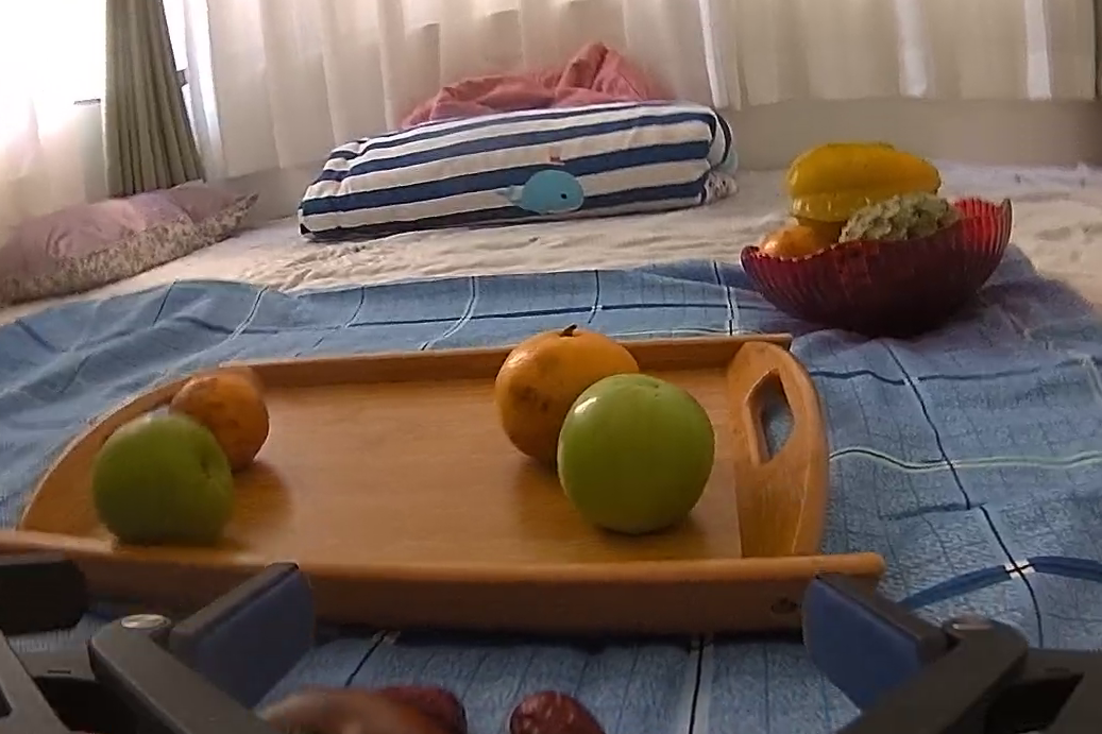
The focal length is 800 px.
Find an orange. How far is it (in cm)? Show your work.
Location: (544, 373)
Opposite edges: (507, 436), (598, 334)
Apparent span = sqrt((598 - 507)**2 + (436 - 334)**2) = 137 px
Real span ~ 5.9 cm
Depth = focal length * real span / apparent span = 800 * 5.9 / 137 = 34.5 cm
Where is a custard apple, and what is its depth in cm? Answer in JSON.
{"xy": [910, 215], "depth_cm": 48.9}
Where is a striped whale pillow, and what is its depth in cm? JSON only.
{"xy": [632, 157], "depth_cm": 112.9}
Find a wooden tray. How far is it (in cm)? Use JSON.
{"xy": [390, 483], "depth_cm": 35.8}
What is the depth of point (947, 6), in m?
1.419
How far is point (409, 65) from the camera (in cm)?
168.4
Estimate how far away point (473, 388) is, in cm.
46.4
